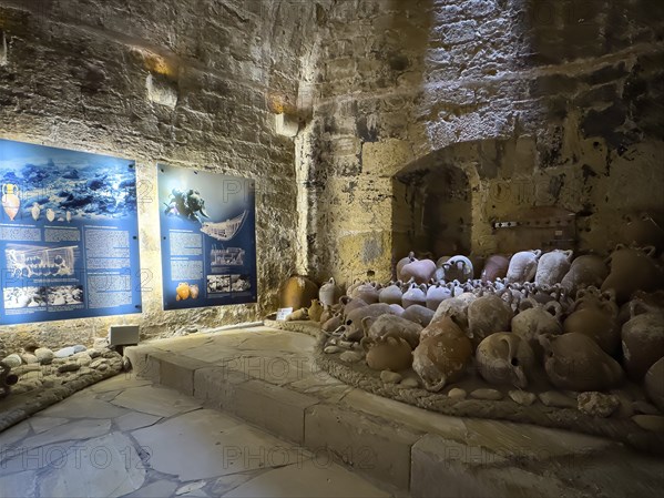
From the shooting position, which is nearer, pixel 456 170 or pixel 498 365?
pixel 498 365

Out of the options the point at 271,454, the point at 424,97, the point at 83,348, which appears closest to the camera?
the point at 271,454

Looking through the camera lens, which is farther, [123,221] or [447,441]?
[123,221]

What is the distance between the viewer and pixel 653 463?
4.57 ft

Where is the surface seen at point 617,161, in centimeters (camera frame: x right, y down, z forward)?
(273, -84, 335)

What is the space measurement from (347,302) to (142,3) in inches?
146

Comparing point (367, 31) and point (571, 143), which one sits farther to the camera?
point (367, 31)

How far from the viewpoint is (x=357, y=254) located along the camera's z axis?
14.9 feet

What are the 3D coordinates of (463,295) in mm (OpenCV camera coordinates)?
(993, 350, 2642)

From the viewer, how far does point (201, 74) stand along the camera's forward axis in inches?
160

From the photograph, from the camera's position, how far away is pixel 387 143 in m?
4.35

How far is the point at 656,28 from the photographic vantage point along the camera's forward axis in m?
3.15

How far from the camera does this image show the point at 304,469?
168cm

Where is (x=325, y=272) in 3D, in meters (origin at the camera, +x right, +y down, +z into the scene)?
(-0.09, 0.32, 4.82)

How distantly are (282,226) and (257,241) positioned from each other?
43 cm

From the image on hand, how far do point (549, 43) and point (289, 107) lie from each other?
3.07 m

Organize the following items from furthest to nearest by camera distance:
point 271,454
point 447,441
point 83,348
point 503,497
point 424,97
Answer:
point 424,97
point 83,348
point 271,454
point 447,441
point 503,497

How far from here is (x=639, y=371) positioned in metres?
1.82

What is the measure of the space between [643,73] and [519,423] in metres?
3.50

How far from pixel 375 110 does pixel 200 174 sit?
2.28m

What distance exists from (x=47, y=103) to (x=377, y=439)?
3768 millimetres

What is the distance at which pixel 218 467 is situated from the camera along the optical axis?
1.69 meters

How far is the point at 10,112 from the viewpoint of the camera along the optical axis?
2917 millimetres
